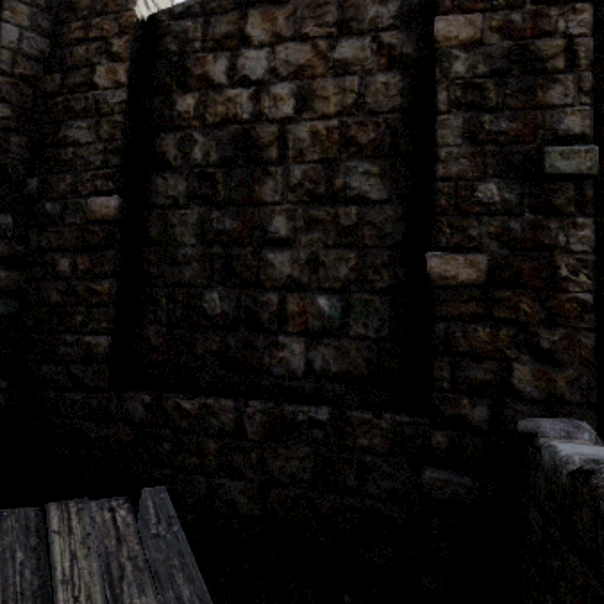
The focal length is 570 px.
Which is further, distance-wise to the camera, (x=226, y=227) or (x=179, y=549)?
(x=226, y=227)

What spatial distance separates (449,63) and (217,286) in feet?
10.6

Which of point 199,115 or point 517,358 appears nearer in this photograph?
point 517,358

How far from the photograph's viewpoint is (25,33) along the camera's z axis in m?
6.67

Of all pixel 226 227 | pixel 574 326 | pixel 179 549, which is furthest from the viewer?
pixel 226 227

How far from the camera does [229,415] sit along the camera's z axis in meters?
6.04

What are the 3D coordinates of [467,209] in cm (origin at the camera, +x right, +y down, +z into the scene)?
(147, -86, 572)

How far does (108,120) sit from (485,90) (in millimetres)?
4099

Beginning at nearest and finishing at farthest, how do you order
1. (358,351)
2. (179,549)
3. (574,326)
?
(179,549), (574,326), (358,351)

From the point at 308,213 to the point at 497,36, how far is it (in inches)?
94.3

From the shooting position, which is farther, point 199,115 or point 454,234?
point 199,115

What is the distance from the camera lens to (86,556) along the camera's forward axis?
419 cm

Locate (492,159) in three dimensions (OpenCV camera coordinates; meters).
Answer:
(1.69, -1.32, 5.74)

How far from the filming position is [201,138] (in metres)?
6.66

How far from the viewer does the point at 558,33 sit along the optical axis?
18.9 feet

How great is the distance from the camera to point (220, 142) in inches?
260

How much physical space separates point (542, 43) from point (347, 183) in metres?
2.10

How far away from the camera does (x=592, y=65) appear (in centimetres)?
571

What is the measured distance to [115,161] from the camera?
6530mm

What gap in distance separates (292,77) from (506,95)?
7.26ft

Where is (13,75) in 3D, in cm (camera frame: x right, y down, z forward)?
(-359, -280, 655)

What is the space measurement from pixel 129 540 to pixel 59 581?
63cm

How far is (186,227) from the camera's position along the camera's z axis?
6.58 m
